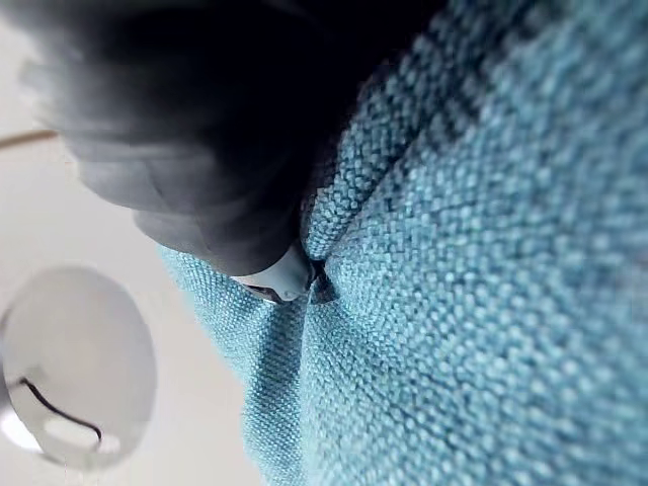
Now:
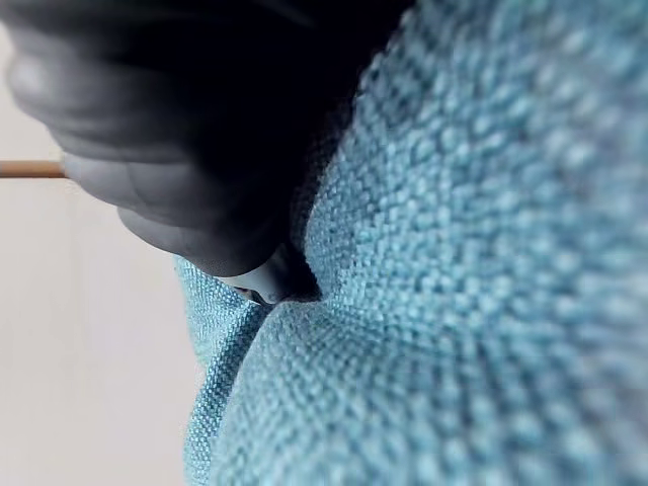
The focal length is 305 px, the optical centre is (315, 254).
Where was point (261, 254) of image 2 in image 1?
on the gripper
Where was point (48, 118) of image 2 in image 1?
on the gripper
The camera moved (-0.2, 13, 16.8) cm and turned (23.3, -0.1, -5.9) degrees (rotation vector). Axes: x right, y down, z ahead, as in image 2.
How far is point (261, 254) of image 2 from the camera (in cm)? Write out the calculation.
In image 1: it moves with the camera, so can't triangulate
Estimated depth ≈ 7.2 cm
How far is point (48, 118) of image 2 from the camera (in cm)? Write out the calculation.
In image 1: it moves with the camera, so can't triangulate
Estimated depth ≈ 4.3 cm
